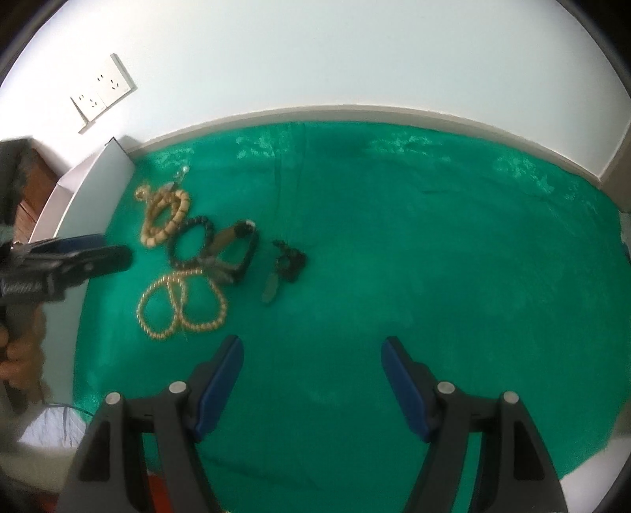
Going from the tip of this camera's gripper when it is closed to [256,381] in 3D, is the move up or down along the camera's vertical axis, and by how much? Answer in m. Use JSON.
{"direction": "down", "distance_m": 0.061}

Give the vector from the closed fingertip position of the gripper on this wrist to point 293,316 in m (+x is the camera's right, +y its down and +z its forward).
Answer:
(-0.018, 0.004, 0.090)

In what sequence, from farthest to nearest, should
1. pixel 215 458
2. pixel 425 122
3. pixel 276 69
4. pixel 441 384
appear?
1. pixel 425 122
2. pixel 276 69
3. pixel 215 458
4. pixel 441 384

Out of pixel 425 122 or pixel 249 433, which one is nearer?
pixel 249 433

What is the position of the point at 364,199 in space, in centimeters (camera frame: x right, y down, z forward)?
(5.8, -8.1, 25.8)

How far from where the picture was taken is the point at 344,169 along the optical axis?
0.913 ft

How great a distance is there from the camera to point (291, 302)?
0.225 m

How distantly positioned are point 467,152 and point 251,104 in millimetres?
317

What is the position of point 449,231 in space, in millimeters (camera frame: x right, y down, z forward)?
(148, -44, 230)

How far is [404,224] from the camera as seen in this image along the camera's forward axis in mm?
240

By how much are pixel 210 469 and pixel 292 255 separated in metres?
0.240

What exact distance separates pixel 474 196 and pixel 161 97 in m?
0.486

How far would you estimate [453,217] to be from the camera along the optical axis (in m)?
0.235

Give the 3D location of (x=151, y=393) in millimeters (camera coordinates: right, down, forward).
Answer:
(-179, 135, 202)

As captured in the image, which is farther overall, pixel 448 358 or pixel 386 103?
pixel 386 103

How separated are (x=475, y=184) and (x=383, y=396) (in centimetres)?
27.3

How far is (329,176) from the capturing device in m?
0.277

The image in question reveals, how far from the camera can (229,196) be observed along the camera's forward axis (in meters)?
0.290

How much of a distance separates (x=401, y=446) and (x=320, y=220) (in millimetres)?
236

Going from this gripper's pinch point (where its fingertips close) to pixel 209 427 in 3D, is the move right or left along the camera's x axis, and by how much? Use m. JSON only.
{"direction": "left", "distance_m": 0.036}

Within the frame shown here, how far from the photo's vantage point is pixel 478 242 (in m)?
0.220

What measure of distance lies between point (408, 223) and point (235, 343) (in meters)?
0.211

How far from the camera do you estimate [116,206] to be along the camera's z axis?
34.3 cm

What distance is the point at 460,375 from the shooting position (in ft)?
0.574

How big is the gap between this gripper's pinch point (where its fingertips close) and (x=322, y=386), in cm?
8.7

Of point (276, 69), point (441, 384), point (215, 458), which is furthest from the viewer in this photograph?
point (276, 69)
